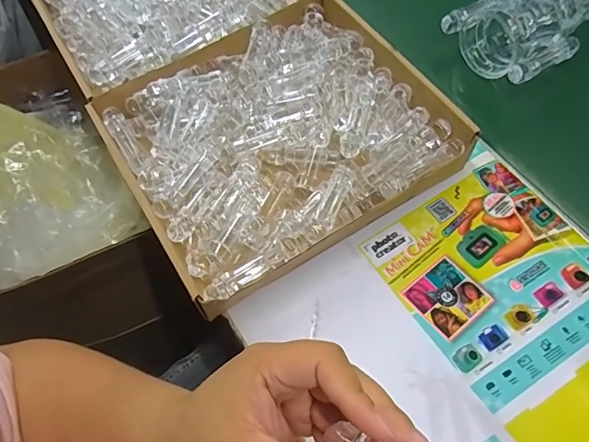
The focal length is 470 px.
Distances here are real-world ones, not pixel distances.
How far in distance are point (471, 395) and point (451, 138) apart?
0.799 ft

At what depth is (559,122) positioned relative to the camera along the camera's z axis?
725 millimetres

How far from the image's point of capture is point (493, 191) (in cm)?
49.1

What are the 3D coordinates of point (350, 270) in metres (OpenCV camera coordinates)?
(0.054, 0.048, 0.458)

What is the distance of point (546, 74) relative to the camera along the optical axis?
0.698 m

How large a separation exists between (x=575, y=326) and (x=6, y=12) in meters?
0.995

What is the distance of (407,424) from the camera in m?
0.201

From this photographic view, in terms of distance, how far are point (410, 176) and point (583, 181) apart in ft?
1.400

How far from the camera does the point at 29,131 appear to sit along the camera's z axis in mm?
735

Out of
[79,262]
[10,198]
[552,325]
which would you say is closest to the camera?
[552,325]

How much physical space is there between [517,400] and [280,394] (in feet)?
0.889

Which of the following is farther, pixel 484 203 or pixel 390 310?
pixel 484 203

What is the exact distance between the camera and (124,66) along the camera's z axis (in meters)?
0.536

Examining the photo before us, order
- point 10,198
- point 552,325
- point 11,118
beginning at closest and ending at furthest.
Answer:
point 552,325, point 10,198, point 11,118

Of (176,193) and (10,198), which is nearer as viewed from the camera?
(176,193)

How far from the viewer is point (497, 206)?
483 millimetres

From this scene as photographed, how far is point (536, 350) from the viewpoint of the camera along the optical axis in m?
0.414

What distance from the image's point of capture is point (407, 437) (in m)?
0.197

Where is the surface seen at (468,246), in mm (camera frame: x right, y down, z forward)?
(170, 26, 466)

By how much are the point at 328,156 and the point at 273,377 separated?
1.091 ft

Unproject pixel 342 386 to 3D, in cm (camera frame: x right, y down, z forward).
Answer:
(2.1, 7.1, 20.0)

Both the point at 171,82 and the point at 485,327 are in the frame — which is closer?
the point at 485,327

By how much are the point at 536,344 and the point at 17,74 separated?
33.60 inches
